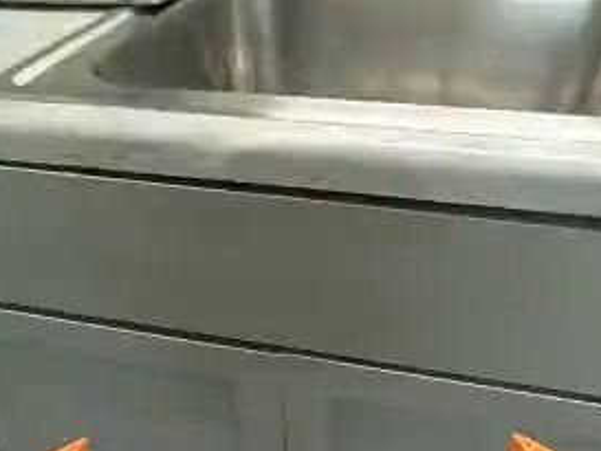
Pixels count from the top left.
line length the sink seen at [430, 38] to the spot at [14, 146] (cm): 54.8
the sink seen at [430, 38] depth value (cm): 75.4
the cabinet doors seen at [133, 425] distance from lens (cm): 60.9
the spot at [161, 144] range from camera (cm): 37.5
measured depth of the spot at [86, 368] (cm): 55.4
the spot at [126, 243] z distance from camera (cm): 43.1
